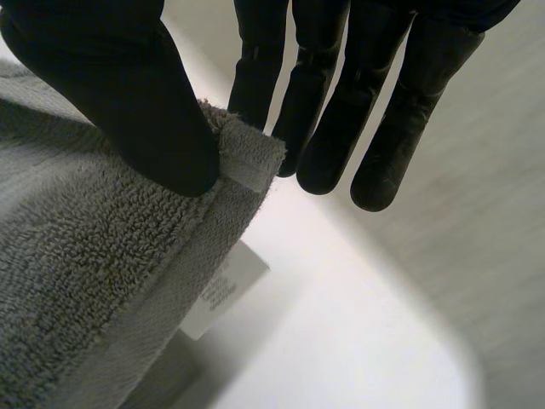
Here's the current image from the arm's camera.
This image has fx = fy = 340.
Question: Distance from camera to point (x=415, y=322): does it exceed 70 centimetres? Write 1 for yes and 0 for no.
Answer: 0

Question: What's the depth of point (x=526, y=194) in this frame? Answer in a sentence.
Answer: Measured from the camera, point (x=526, y=194) is 46.6 centimetres away.

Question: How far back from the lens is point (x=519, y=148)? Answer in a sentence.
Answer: The camera is separated from point (x=519, y=148) by 46.0 centimetres.

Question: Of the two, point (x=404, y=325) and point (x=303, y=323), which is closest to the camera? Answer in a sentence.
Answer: Out of point (x=404, y=325) and point (x=303, y=323), closest to the camera is point (x=303, y=323).

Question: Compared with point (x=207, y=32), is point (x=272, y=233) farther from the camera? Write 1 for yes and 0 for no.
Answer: 0

